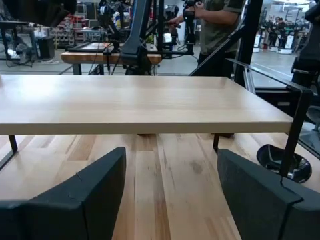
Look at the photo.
Query: Less than 34in from the camera: is that where the spot at (181, 146) is?
Options: Yes | No
Result: Yes
Query: Less than 1.7in from the camera: is that where the spot at (111, 159) is?
Options: No | Yes
Result: No
Query: Less than 20in from the camera: is that where the spot at (117, 126) is?
Options: Yes | No
Result: Yes
Query: Less than 11in from the camera: is that where the spot at (173, 184) is?
Options: No | Yes
Result: No
